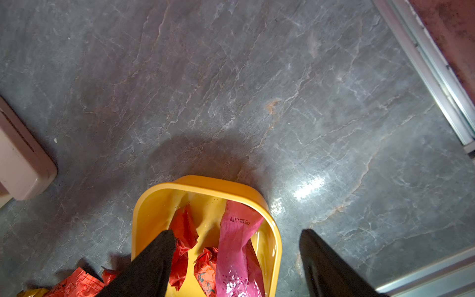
Which is farther from the fingertips of the gripper in this image, the pink packet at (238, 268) or the shallow mustard-yellow plastic storage box at (206, 192)?
[A] the shallow mustard-yellow plastic storage box [B] the pink packet
=> [B]
Assuming the fingertips can cover 7 cm in a straight line, is the red tea bag at (182, 225) too far for them to reach?
[A] No [B] Yes
=> [B]
